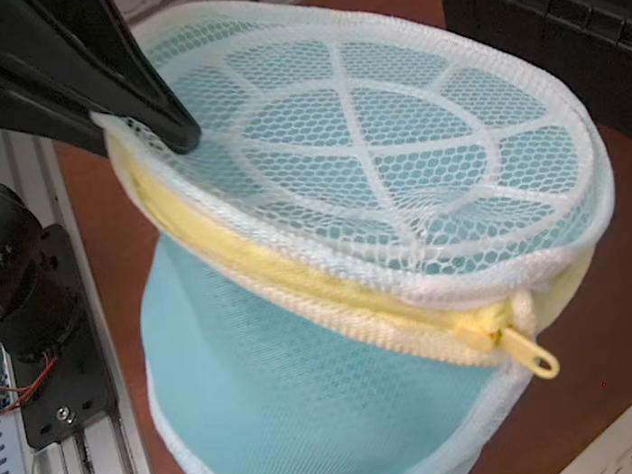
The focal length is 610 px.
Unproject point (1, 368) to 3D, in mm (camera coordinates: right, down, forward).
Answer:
(-253, 103, 518)

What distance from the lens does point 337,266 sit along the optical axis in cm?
17.2

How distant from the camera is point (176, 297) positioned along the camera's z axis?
22.9 cm

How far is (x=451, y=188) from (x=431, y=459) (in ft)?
0.302

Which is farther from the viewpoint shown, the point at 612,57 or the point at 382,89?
the point at 612,57

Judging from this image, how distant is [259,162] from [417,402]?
9.5cm

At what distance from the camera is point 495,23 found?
0.516m

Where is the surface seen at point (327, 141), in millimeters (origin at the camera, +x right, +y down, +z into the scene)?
(5, -32, 227)

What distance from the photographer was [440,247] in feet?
0.588

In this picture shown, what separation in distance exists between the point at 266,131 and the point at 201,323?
0.224ft

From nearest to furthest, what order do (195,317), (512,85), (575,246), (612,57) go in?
(575,246) < (195,317) < (512,85) < (612,57)

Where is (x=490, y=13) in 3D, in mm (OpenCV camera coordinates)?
(147, -170, 509)

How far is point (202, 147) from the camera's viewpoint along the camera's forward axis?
215 millimetres

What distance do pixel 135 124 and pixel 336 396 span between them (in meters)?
0.105

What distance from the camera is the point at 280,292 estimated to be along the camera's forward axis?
17.9 centimetres

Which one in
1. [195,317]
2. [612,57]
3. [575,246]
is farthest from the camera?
[612,57]

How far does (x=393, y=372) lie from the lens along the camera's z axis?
0.655 feet

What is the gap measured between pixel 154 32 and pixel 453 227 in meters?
0.134

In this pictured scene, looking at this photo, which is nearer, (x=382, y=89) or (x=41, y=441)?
(x=382, y=89)

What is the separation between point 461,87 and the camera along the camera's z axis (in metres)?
0.249

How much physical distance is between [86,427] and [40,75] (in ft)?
1.140

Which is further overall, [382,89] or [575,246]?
[382,89]

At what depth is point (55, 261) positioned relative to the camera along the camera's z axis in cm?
55.5
